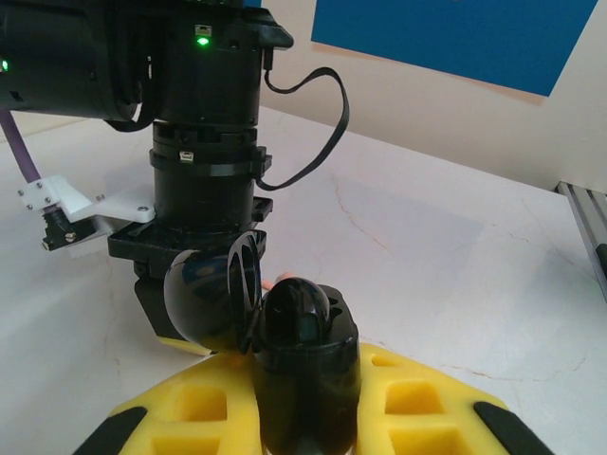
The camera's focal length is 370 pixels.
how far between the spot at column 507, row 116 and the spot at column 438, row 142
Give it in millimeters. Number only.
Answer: 118
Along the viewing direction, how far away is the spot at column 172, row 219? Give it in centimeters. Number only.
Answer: 20.0
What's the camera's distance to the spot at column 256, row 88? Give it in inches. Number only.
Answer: 7.7
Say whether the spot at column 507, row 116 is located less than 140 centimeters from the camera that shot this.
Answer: yes
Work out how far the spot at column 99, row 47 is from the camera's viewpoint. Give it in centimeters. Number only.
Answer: 16.2
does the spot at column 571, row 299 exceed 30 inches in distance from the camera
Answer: no
